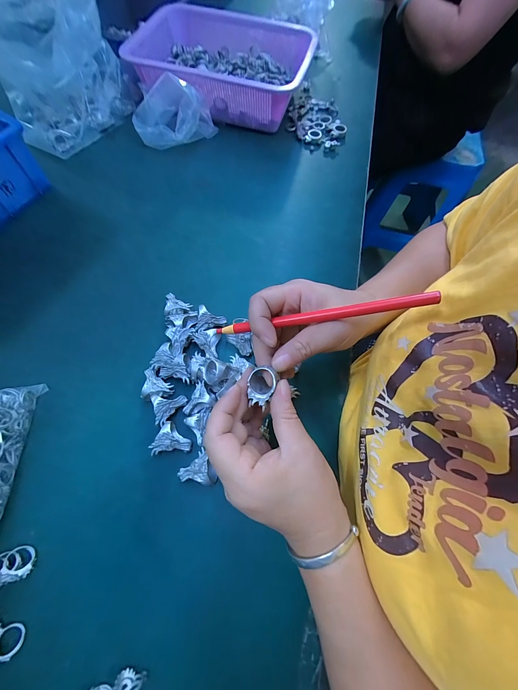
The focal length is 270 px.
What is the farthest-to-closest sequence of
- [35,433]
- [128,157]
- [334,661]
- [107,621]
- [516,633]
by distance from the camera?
[128,157]
[35,433]
[107,621]
[334,661]
[516,633]

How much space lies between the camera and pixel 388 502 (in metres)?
0.168

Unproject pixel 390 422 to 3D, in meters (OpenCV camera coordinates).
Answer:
(0.098, 0.058, 0.197)

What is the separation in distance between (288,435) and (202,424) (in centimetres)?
11.6

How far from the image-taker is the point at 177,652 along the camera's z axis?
0.216 meters

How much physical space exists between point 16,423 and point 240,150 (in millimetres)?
521

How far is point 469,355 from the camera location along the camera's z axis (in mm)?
165

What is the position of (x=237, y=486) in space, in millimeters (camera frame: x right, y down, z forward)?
(-13, 86, 162)

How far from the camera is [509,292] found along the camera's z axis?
15.2 centimetres

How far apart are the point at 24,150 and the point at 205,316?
1.175ft

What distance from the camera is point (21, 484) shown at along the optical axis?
257mm

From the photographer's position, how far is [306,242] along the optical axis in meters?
0.400

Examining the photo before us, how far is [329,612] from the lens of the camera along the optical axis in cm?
16.4

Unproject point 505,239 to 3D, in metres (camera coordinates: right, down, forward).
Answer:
(0.158, -0.068, 0.170)

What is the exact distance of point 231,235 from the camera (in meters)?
0.400

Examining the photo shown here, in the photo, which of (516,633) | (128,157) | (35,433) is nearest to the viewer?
(516,633)

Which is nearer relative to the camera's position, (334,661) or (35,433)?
(334,661)

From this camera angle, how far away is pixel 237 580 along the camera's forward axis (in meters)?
0.235

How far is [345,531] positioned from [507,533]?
3.51 inches

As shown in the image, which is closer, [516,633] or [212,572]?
[516,633]

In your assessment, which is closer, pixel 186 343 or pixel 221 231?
pixel 186 343

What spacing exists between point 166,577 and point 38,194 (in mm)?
537

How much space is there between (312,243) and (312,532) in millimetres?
360
